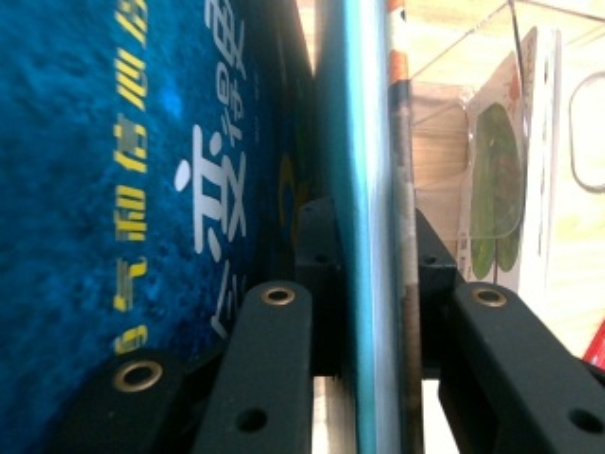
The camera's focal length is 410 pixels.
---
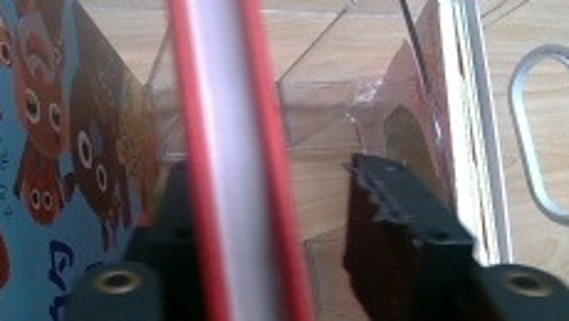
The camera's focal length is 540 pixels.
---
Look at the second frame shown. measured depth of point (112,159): 19.2 cm
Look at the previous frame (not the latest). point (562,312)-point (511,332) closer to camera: Point (511,332)
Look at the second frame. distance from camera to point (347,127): 33.8 cm
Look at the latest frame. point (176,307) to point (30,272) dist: 5.0 cm
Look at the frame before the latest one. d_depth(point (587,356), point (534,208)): 16.2 cm
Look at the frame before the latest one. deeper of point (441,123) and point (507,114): Point (441,123)
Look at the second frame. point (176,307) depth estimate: 8.0 cm
